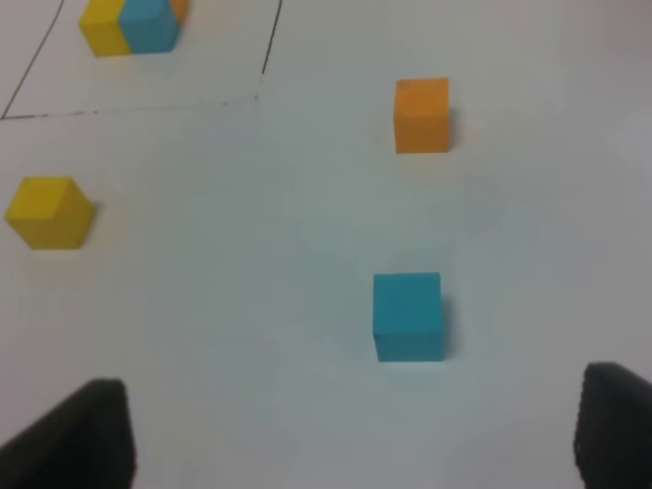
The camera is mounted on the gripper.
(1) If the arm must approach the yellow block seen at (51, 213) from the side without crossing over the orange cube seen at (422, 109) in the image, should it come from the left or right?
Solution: Left.
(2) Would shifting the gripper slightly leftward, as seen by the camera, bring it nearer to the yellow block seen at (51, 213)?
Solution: Yes.
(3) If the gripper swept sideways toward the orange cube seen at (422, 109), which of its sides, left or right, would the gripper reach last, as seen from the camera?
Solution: Right.
